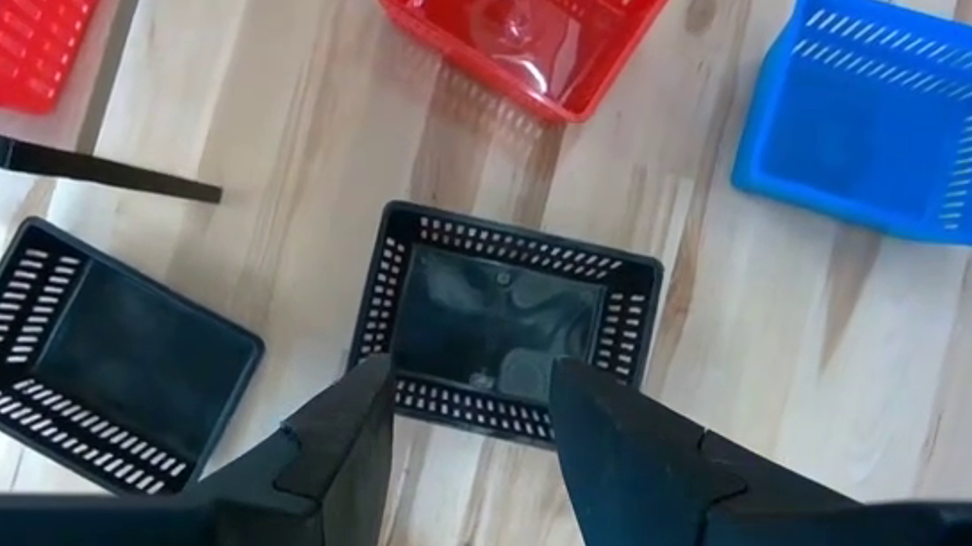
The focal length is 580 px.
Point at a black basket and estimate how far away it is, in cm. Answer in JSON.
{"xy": [494, 298], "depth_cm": 36.9}
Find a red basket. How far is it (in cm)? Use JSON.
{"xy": [539, 20], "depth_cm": 37.7}
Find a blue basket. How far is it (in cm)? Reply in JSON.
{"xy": [867, 147], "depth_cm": 36.5}
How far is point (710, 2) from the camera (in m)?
0.377
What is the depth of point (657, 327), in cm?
37.0
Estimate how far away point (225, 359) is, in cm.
37.0
